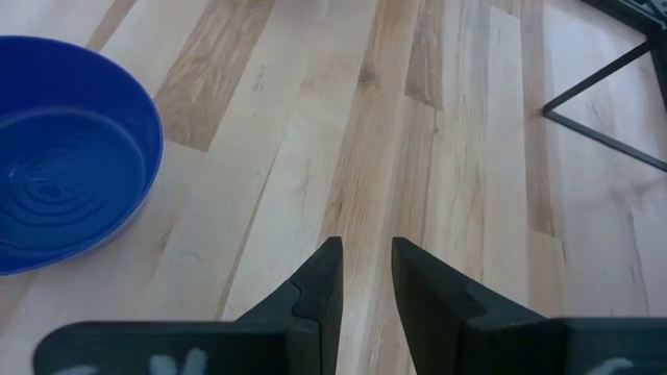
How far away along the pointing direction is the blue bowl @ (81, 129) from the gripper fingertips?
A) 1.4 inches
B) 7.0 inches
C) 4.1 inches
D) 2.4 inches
C
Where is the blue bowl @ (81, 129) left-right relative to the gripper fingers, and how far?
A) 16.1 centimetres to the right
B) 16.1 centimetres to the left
B
